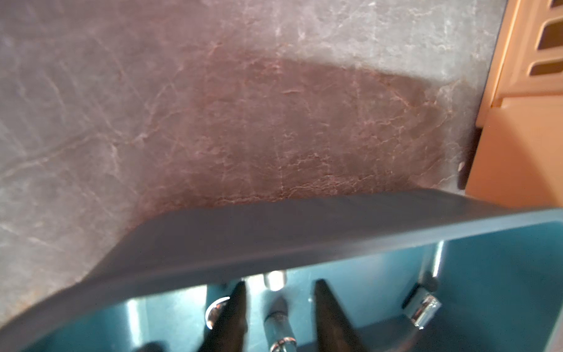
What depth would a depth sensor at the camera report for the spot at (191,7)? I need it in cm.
8.8cm
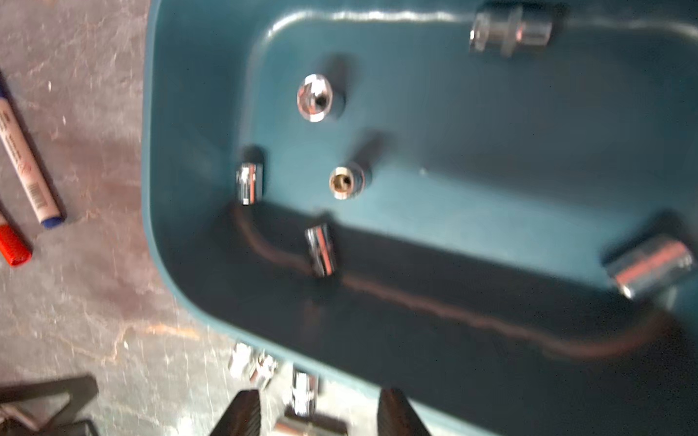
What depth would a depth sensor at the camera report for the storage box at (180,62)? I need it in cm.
14.7cm
